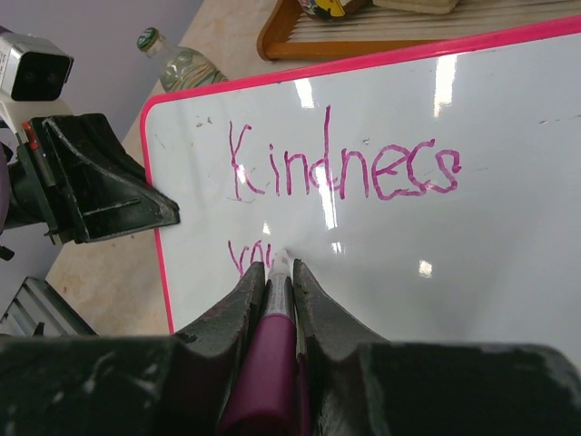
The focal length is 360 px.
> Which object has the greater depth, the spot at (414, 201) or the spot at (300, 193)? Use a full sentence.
Of the pair the spot at (414, 201) and the spot at (300, 193), the one farther out is the spot at (300, 193).
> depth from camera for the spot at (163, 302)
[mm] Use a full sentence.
Looking through the camera, the spot at (163, 302) is about 454 millimetres away.
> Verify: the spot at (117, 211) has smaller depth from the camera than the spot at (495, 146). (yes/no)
No
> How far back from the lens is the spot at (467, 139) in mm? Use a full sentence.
Measured from the camera, the spot at (467, 139) is 150 millimetres away.
